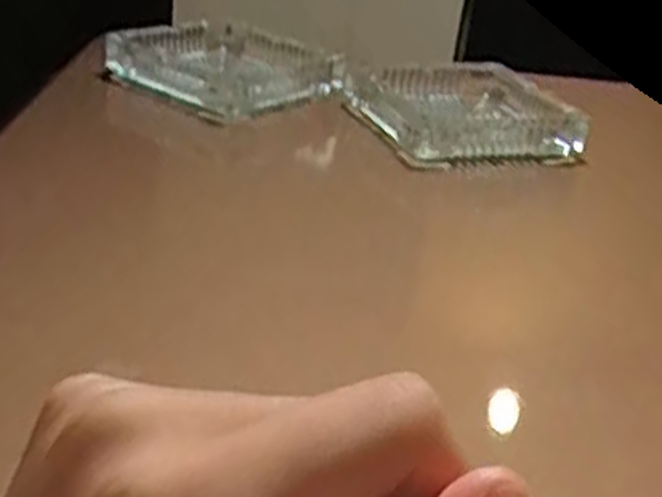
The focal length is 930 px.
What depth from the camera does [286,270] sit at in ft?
2.10

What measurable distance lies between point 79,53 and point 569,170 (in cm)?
54.3

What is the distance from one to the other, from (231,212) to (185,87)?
0.31m

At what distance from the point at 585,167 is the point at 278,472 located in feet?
2.63

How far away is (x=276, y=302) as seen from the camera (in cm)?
62.8

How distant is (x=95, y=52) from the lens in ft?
3.38

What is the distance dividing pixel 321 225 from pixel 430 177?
0.17m

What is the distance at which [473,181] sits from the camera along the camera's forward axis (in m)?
0.84

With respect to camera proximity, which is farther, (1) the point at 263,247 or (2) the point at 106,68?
(2) the point at 106,68

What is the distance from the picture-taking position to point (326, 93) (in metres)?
1.00

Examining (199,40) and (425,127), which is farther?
(199,40)

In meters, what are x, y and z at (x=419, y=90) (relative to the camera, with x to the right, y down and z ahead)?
(0.094, -0.169, 1.001)

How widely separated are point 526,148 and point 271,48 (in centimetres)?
34.1

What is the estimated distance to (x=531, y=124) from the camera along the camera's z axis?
2.858 feet

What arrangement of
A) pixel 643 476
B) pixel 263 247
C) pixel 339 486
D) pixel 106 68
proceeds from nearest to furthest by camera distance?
pixel 339 486 → pixel 643 476 → pixel 263 247 → pixel 106 68

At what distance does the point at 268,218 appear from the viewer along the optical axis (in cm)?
67.2

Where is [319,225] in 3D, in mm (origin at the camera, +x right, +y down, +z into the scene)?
(-8, -17, 697)

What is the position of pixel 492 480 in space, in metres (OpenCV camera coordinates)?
(0.025, 0.036, 0.148)

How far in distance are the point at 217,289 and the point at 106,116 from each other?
1.158 feet

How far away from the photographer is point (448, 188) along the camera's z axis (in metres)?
0.83

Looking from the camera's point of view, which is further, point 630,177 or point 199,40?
point 199,40

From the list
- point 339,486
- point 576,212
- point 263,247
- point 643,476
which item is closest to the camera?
point 339,486

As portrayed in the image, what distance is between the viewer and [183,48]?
98.9cm
